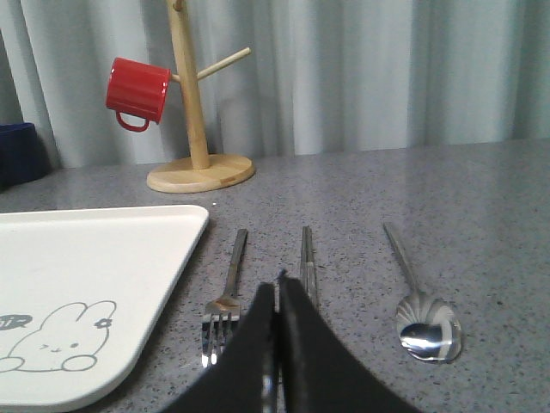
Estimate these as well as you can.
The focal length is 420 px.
Question: Where, left or right, would the spoon at pixel 428,326 be in a left-right mirrored copy of the picture?
Answer: left

Question: If you packed items into a bag while scanning the picture left to right, would the spoon at pixel 428,326 go in after the fork at pixel 222,311?
Answer: yes

Question: If the robot shifts sideways to the camera's left, does it go toward or away from the white plate at pixel 88,275?
Answer: toward

